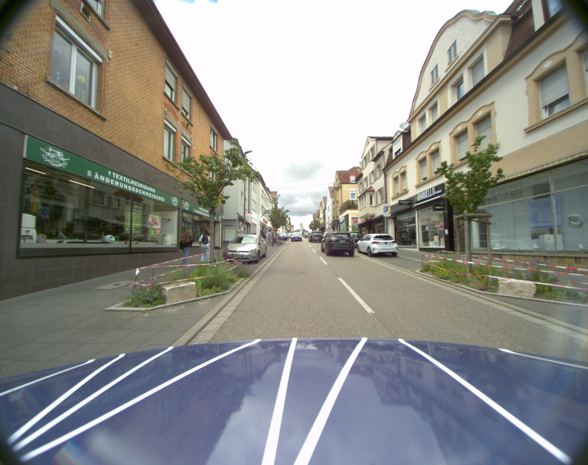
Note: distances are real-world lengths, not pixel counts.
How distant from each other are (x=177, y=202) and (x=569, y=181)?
16502mm

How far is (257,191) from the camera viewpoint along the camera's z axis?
33994mm

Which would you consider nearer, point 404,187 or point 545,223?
point 545,223

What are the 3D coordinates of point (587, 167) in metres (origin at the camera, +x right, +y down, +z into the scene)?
(9.63, -2.22, 6.80)

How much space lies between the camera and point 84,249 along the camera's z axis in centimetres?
623

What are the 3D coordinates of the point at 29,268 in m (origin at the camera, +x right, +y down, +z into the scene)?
(-6.34, 0.80, 4.93)

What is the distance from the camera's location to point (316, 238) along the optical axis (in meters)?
29.3

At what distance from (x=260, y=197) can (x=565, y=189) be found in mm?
31514

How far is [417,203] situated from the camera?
15685mm

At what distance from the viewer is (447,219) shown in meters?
12.7

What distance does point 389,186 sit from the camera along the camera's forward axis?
20498mm

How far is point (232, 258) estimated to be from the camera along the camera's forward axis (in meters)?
9.89

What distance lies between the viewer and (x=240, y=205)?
22.5m

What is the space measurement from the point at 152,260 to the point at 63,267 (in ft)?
11.4

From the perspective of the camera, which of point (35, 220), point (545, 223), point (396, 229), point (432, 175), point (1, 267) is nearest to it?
point (1, 267)

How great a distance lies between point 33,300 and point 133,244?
15.9 feet

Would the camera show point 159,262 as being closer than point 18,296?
No

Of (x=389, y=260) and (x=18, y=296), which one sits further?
(x=389, y=260)

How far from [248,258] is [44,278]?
6.28 metres

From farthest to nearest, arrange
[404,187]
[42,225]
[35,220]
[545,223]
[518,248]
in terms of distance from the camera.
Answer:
1. [404,187]
2. [518,248]
3. [545,223]
4. [42,225]
5. [35,220]

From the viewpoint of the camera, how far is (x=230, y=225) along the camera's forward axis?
21224 millimetres

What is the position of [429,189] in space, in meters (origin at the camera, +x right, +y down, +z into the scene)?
(9.29, -3.16, 14.27)

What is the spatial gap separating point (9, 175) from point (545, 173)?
15988 millimetres
